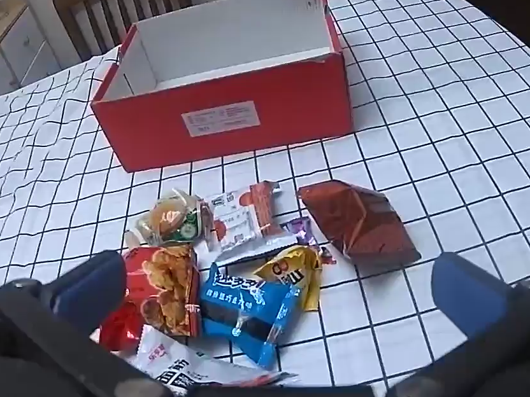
width check, the brown wrapper near (x=353, y=217) vs 4 cm: is it wider
[a] Yes
[b] No
=> a
I'd like the distance from the camera to the white packet near (x=169, y=361).
[a] 53.9 cm
[b] 11.9 cm
[c] 19.7 cm
[d] 32.6 cm
=> d
closer to camera: the red cardboard box or the brown wrapper near (x=353, y=217)?
[a] the red cardboard box
[b] the brown wrapper
=> b
